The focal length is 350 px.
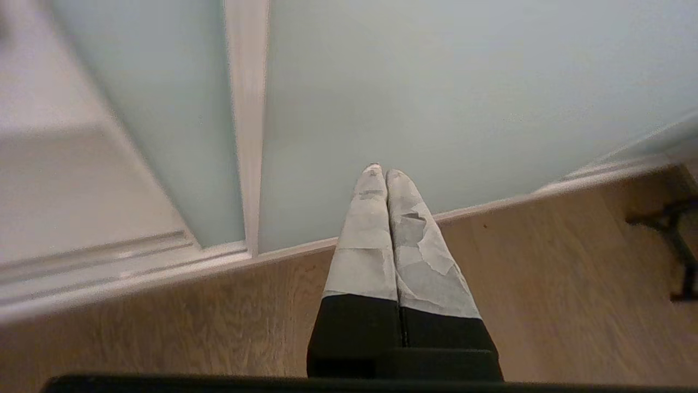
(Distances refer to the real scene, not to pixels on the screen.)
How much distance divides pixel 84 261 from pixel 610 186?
4.771ft

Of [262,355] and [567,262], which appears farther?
[567,262]

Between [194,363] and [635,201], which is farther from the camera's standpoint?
[635,201]

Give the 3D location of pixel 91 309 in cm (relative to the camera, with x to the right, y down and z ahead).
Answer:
(-58.2, 25.2, 77.3)

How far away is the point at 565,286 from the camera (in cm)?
96.6

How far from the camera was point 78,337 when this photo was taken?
745mm

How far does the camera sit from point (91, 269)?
0.72 metres

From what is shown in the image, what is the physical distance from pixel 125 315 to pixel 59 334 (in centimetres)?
12.6

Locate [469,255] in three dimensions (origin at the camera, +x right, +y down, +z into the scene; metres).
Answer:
(0.362, 0.180, 1.075)

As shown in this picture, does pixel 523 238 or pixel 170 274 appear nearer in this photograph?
pixel 170 274

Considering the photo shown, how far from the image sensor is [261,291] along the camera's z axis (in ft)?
2.84

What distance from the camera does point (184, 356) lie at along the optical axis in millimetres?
780

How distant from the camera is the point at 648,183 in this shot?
1.16 metres

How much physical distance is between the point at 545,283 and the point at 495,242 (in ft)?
0.56

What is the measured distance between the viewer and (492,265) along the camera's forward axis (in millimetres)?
1031

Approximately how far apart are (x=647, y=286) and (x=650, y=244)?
0.14 meters

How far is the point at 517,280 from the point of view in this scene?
1.00 m
